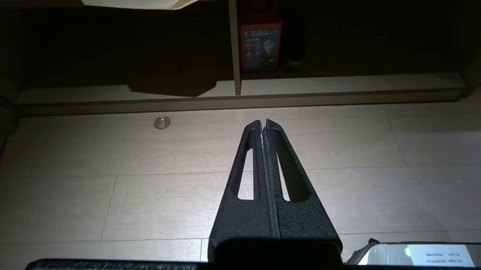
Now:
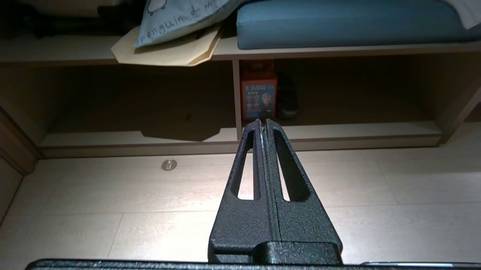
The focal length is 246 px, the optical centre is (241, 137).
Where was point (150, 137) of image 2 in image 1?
[138, 92]
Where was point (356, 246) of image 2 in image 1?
[359, 210]
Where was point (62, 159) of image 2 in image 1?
[45, 117]
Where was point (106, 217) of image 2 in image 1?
[100, 180]
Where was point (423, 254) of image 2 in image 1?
[425, 216]
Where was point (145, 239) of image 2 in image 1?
[143, 203]
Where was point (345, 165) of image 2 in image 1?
[353, 122]
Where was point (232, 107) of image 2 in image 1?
[229, 55]
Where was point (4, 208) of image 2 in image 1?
out of view
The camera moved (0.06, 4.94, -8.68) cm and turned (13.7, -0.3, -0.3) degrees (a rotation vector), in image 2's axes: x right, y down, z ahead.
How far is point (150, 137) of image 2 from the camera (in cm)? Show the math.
Same point in image 1: (138, 92)
Lens distortion: small
Without the rotation = (138, 92) rotated by (-13.7, 0.3, 0.3) degrees = (141, 151)
Disparity in y = 151 - 137 = 14 px
Pixels from centre = 151 - 137 = 14 px
Depth = (focal length × move down - pixels from centre × move ahead) / disparity = (246 × 4.94 - 14 × (-8.68)) / 14 = (1215.24 - (-121.52)) / 14 = 1336.76 / 14 = 95.5 cm
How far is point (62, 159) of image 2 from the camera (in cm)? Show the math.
Same point in image 1: (45, 117)
Lens distortion: small
Without the rotation = (45, 117) rotated by (-13.7, 0.3, 0.3) degrees = (45, 175)
Disparity in x = 45 - 62 = -17 px
Pixels from centre = 45 - 241 = -196 px
Depth = (focal length × move right - pixels from centre × move ahead) / disparity = (246 × 0.06 - (-196) × (-8.68)) / (-17) = (14.76 - 1701.28) / (-17) = -1686.52 / (-17) = 99.2 cm
